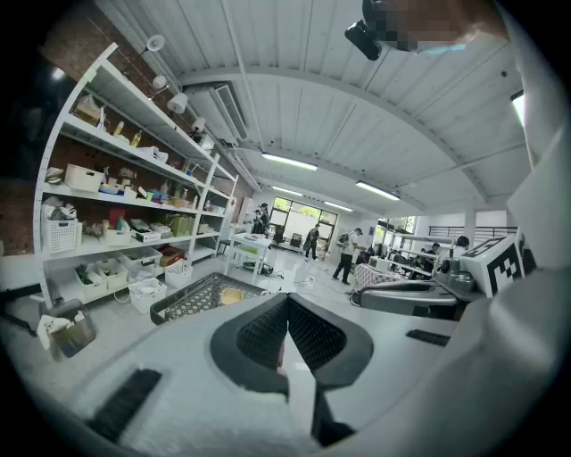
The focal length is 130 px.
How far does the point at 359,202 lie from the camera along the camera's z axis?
475.7 cm

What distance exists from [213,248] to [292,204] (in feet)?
11.482

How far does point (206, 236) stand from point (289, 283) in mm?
1914

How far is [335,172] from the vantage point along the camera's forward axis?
9.562ft

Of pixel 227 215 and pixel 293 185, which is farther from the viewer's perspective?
pixel 293 185

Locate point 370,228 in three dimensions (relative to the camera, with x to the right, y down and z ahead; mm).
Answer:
(3753, 5, 5376)

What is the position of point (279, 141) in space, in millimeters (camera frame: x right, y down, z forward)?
(-130, -1869, 2612)

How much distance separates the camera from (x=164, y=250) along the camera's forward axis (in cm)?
167.5

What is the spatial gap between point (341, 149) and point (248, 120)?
6.143ft

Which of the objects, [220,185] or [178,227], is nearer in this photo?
[178,227]

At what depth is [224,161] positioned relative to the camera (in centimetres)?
318.7

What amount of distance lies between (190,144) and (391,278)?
151.36 inches

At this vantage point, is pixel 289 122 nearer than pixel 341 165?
Yes

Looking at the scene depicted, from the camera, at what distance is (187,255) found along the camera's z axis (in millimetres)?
1881

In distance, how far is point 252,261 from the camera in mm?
3178

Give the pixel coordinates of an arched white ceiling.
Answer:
(376, 107)

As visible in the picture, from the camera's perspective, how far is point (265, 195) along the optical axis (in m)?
5.493

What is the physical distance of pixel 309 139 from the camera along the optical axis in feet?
7.613
